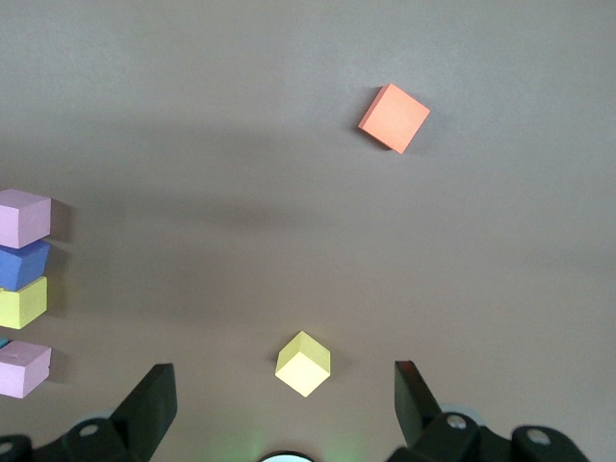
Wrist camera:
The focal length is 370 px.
### Suppose the picture is mirrored left-to-right. Is the pink block near <24, 361> then to the left or right of the orange block near <395, 117>?
right

### From the camera's viewpoint, should the yellow cube near <302, 368> be moved right or left to close the sideways gap to the orange block near <395, 117>?
right

### Suppose the image is mirrored so that its top and bottom trade places. Is the pink block near <24, 361> then on the left or right side?
left

### Sorting by position in the frame with the highest in the image listed first, which of the orange block near <395, 117> or the pink block near <24, 361> comes first?
the orange block

